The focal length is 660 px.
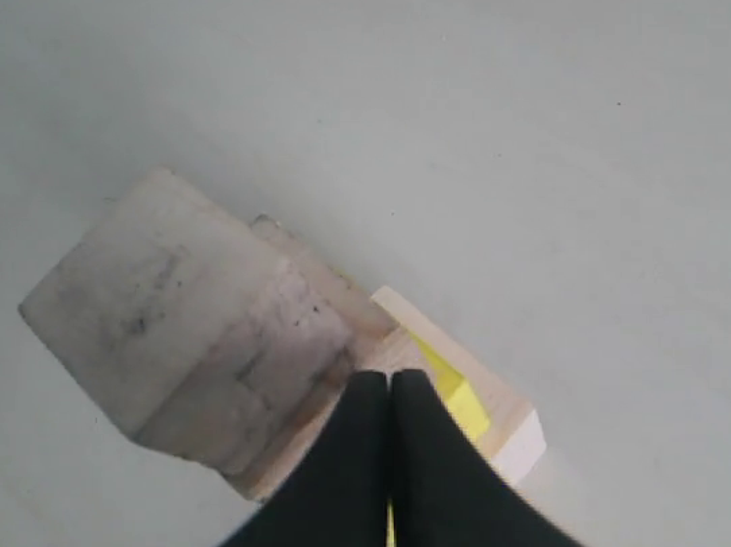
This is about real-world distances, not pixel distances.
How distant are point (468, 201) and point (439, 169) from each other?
2.8cm

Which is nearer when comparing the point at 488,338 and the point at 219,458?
the point at 219,458

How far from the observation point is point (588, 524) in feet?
0.937

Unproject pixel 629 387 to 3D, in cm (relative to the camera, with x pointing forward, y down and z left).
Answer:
(30.0, 5.1, -11.8)

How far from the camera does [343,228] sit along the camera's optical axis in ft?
1.236

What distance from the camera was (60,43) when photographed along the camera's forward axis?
1.712 ft

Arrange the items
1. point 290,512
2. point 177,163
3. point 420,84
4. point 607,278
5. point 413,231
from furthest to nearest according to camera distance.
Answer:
point 177,163 → point 420,84 → point 413,231 → point 607,278 → point 290,512

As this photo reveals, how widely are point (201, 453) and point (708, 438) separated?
239mm

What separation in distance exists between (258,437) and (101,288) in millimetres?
42

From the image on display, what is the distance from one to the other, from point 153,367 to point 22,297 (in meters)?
0.366

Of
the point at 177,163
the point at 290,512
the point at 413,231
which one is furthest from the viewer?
the point at 177,163

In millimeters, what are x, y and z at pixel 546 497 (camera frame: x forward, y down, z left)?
(294, 97, -79)

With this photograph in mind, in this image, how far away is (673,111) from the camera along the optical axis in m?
0.342

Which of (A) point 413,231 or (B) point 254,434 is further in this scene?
(A) point 413,231

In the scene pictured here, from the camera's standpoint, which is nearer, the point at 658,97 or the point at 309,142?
the point at 658,97

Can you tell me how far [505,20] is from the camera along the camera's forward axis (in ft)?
1.301

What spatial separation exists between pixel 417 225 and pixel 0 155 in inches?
12.78

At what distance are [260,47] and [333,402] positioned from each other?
36.7 cm

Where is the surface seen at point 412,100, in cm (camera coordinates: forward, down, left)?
(39.6, -10.5, -2.8)

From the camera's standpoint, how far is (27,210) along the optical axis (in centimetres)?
45.9

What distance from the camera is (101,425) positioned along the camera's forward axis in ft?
1.236

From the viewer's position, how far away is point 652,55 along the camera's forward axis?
0.358 metres

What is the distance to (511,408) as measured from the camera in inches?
9.29
